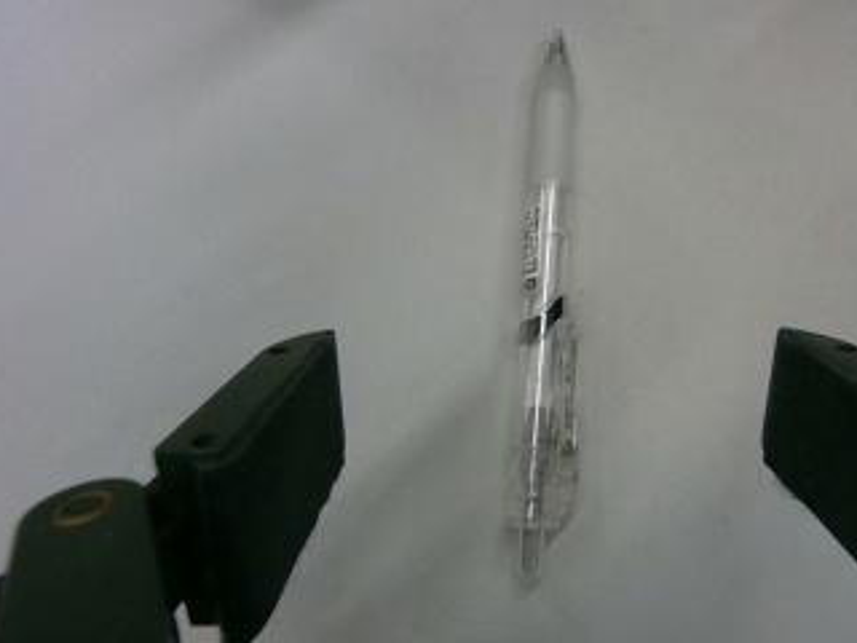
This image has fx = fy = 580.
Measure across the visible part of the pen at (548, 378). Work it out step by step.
True size ≈ 14.6 cm
Opposite edges: (538, 572), (567, 51)
Size in pixels = √((567 − 538)² + (572 − 51)²) = 522 px
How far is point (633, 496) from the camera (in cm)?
14.0
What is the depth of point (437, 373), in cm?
14.5
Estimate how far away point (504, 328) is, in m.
0.150
